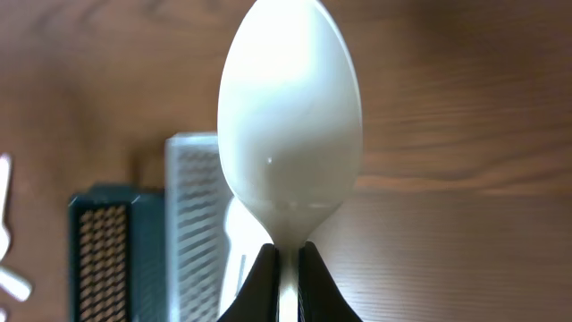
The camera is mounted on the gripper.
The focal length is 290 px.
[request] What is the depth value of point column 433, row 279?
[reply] 30.2 centimeters
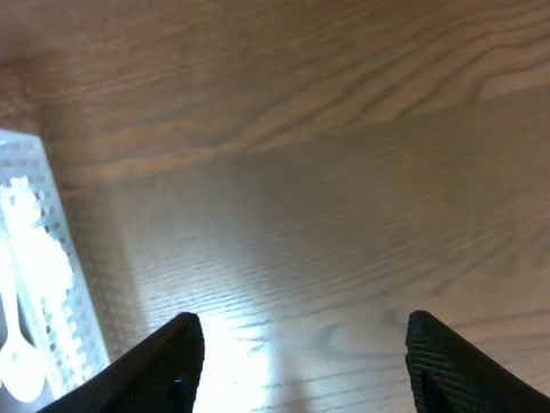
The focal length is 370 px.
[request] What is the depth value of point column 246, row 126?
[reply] 33.6 centimeters
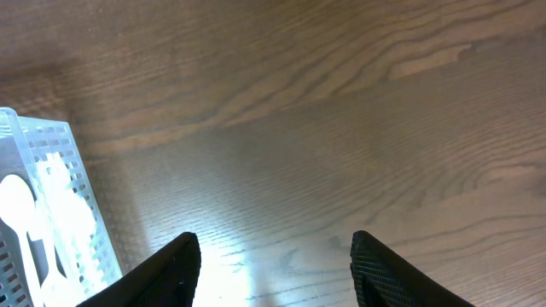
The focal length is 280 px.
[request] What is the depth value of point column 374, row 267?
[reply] 7.4 centimeters
